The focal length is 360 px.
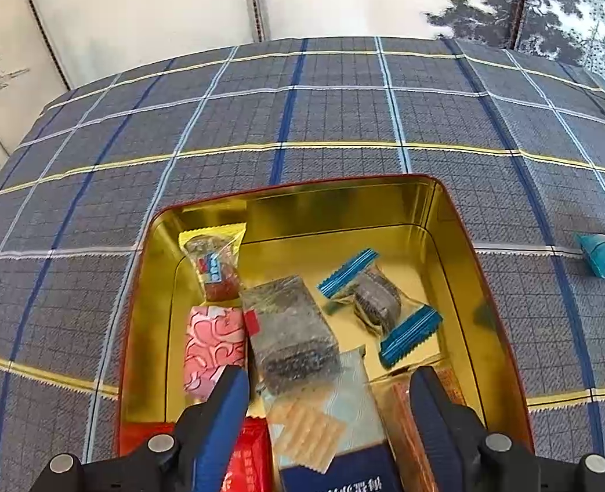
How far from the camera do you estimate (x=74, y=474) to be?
0.183ft

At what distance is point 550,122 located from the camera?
1.033ft

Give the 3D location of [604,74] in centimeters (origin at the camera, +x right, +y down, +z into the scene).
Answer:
(69.0, -43.6, 54.3)

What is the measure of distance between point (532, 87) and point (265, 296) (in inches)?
17.13

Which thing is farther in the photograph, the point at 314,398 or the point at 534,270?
the point at 534,270

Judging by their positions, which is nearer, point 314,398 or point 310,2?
point 314,398

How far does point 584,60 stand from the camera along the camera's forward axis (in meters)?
0.53

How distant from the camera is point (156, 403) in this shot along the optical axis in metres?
0.17

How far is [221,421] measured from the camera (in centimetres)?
8.3

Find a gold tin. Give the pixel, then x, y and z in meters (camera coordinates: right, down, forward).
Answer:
[453,236], at (0.082, -0.006, 0.183)

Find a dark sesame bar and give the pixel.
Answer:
(288,335)

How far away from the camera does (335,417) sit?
15.5cm

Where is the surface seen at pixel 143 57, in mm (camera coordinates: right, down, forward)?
(-348, -415, 644)

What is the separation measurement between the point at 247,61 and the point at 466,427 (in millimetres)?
486

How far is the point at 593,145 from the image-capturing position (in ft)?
0.95

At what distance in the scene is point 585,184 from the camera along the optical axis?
0.832 ft

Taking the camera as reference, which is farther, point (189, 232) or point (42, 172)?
point (42, 172)

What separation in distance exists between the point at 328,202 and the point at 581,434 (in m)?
0.21

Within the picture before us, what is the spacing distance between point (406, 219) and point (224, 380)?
0.554 feet
